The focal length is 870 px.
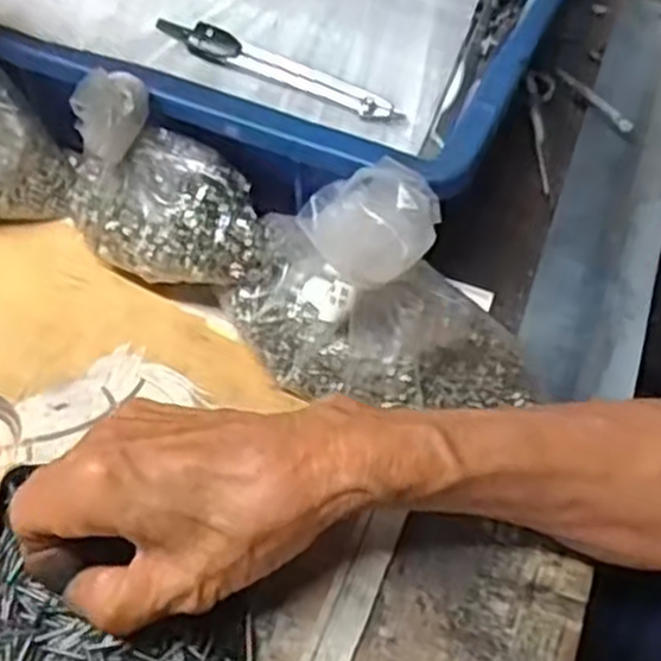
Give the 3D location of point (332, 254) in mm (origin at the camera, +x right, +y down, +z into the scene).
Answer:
(1, -26, 299)

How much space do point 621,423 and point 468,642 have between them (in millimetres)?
96

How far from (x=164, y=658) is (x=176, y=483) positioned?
2.98 inches

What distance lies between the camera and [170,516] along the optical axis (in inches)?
10.34

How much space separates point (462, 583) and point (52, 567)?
0.149 metres

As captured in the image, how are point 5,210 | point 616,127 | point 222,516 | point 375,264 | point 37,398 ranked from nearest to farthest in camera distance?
point 222,516 → point 375,264 → point 37,398 → point 5,210 → point 616,127

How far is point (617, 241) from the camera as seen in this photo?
422 mm

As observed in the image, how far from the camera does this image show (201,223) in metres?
0.364

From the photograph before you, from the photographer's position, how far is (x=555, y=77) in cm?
49.6

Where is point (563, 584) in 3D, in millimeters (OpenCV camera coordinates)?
(86, 94, 331)

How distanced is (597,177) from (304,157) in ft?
0.576

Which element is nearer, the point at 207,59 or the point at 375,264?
the point at 375,264

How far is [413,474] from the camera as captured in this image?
0.279 m

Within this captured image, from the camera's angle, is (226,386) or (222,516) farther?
(226,386)

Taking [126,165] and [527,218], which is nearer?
[126,165]

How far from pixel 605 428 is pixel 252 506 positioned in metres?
0.131

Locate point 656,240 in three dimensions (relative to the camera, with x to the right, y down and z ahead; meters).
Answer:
(0.157, -0.044, 0.425)

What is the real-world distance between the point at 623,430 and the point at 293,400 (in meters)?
0.133

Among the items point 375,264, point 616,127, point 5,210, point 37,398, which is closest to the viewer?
point 375,264

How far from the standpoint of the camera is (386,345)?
0.349 m

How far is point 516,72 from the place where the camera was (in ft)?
1.272

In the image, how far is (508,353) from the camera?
1.201 feet

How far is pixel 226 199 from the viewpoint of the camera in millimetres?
370
